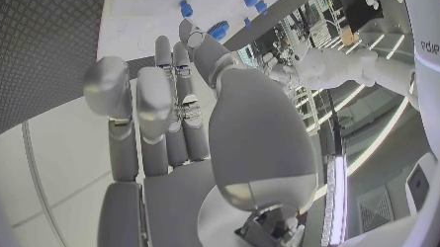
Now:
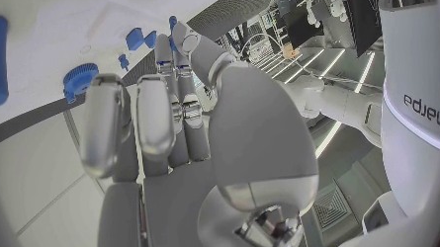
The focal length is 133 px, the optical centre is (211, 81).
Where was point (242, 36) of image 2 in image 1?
[305, 16]
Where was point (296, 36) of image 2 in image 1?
[354, 18]
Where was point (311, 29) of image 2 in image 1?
[370, 10]
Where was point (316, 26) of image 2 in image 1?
[375, 7]
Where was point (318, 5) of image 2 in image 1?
out of view
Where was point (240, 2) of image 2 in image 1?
out of view
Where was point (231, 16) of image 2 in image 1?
out of view
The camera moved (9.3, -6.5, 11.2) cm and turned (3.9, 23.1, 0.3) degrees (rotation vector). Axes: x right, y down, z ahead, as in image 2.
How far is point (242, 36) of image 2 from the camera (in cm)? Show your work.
Match in image 1: (305, 16)
Lens distortion: too large to triangulate
Depth ≈ 76.8 cm
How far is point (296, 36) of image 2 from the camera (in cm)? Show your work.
Match in image 1: (354, 18)
Lens distortion: too large to triangulate
Depth ≈ 237.7 cm
